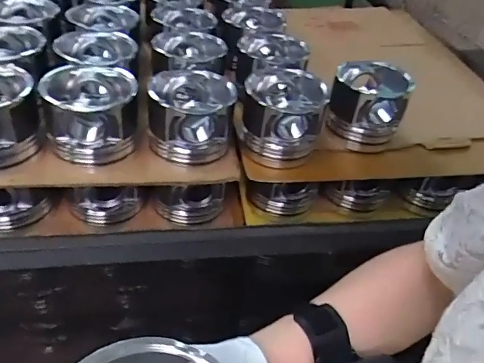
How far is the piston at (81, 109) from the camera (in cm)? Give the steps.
Edges: (37, 90), (138, 90)
True size ≈ 13.3 cm
Size in the image = 138 - 37 = 101 px
Focal length ≈ 430 px
Distance = focal length · true size / size in the image = 430 · 13.3 / 101 = 56.6 cm
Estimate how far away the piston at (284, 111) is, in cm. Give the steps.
Edges: (283, 68), (283, 168)
True size ≈ 14.5 cm
Size in the image = 168 - 68 = 100 px
Distance = focal length · true size / size in the image = 430 · 14.5 / 100 = 62.4 cm
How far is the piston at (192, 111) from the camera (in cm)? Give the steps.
Edges: (192, 70), (192, 165)
True size ≈ 12.9 cm
Size in the image = 165 - 70 = 95 px
Distance = focal length · true size / size in the image = 430 · 12.9 / 95 = 58.4 cm
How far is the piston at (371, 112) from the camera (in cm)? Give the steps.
Edges: (368, 60), (368, 152)
True size ≈ 14.0 cm
Size in the image = 152 - 60 = 92 px
Distance = focal length · true size / size in the image = 430 · 14.0 / 92 = 65.4 cm
